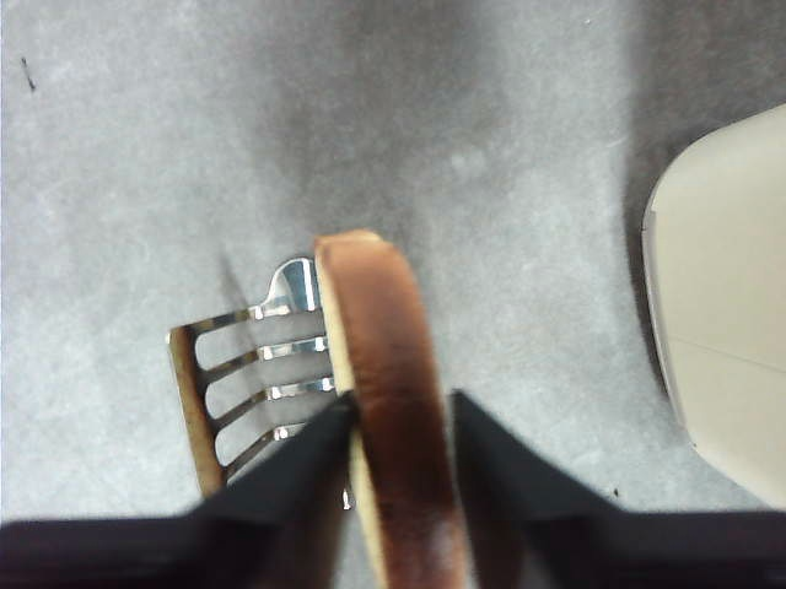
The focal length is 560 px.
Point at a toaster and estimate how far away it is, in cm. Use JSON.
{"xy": [725, 333], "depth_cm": 19.1}
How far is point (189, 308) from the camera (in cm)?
26.1
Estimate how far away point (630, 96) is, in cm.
25.0
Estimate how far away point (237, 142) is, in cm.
25.6
